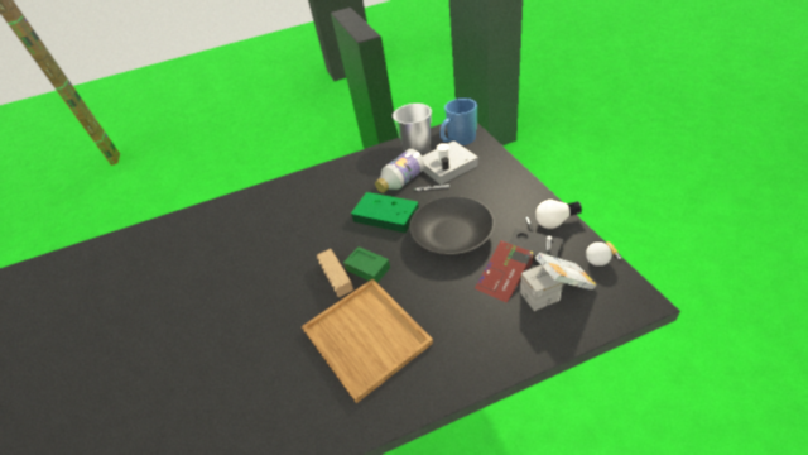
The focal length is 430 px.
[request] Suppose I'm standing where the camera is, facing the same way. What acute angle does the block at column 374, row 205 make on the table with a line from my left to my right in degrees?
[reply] 24
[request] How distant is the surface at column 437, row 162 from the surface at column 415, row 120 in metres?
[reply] 0.137
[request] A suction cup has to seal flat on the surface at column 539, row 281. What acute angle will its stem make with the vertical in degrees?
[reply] 1
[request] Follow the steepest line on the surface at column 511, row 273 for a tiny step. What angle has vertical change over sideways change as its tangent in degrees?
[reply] 17
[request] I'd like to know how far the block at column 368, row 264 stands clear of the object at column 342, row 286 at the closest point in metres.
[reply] 0.008
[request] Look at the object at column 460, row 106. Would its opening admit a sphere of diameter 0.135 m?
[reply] No
